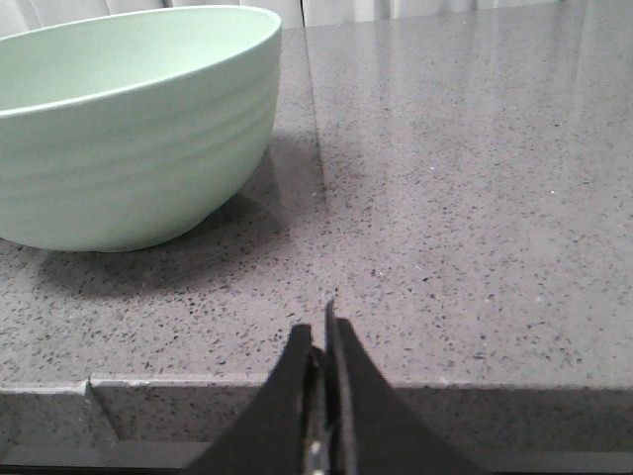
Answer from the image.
Straight-line distance, the surface at (53, 148) to the surface at (59, 240): 0.055 meters.
Straight-line distance, the surface at (15, 62) to the surface at (473, 83): 0.352 meters.
Straight-line distance, the surface at (512, 268) to the surface at (243, 302): 0.122 meters.
The depth of the surface at (53, 148) is 0.176 meters.
Checking the surface at (473, 83) against the surface at (408, 349), the farther from the camera turns out to be the surface at (473, 83).
The estimated depth of the surface at (243, 302) from the camera is 0.220 meters.
